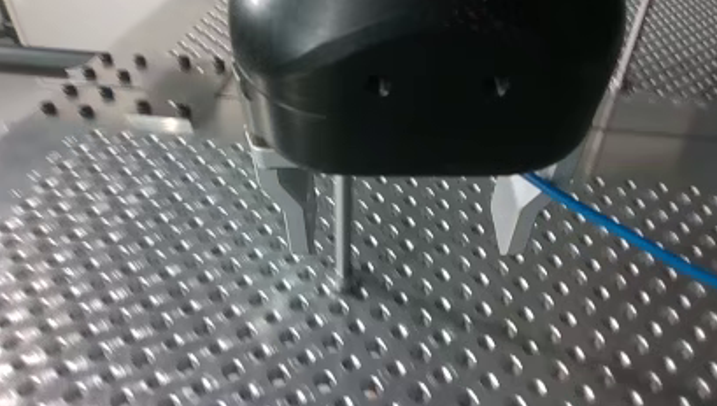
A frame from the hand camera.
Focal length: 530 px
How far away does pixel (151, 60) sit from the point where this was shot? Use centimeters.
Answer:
47.0 centimeters.
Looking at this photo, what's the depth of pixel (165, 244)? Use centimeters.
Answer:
29.1 centimeters.
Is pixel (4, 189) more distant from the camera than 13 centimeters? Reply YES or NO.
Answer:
YES.
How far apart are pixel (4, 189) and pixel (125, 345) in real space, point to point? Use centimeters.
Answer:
15.5 centimeters.
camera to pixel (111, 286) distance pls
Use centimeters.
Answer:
26.7 centimeters.
